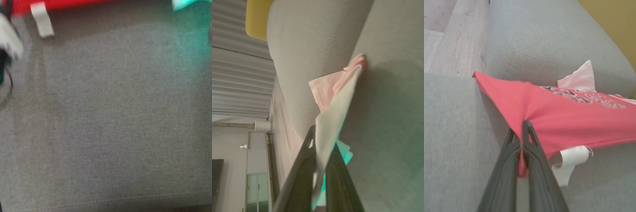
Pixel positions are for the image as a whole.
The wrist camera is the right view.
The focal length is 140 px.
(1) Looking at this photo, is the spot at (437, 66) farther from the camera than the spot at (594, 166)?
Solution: yep
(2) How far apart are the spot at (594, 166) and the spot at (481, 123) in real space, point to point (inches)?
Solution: ~6.4 inches
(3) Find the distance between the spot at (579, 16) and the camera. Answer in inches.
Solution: ~29.2 inches
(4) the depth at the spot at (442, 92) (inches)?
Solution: ~7.9 inches
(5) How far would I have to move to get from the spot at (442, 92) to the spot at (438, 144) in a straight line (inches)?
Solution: ~3.3 inches
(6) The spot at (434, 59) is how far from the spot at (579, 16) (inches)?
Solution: ~30.4 inches
